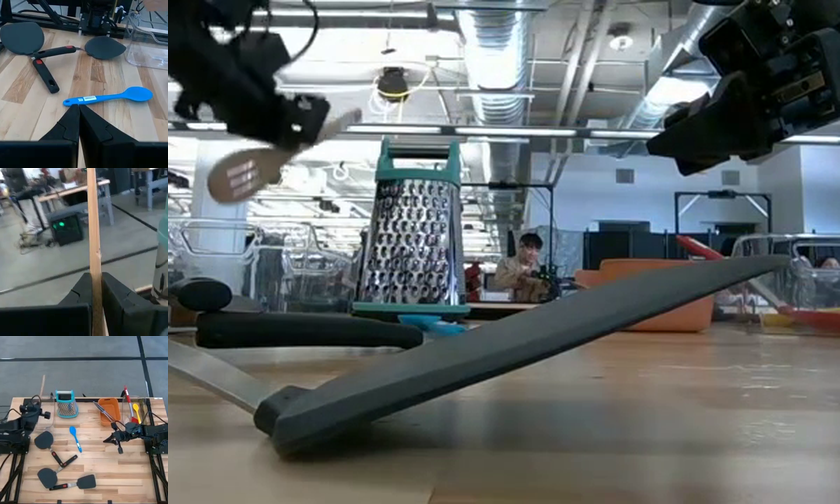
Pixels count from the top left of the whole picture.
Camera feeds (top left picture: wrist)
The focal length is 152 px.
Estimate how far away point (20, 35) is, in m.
0.45
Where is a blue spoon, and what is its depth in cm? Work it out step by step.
Location: (108, 97)
Endpoints: (69, 98), (152, 93)
Span in pixels = √((152 - 69)² + (98 - 93)²) = 83 px
Real span ≈ 18.8 cm
Distance from the camera = focal length × real span / span in pixels = 152 × 18.8 / 83 = 34.4 cm
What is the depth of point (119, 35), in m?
0.58
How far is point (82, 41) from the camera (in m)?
0.54
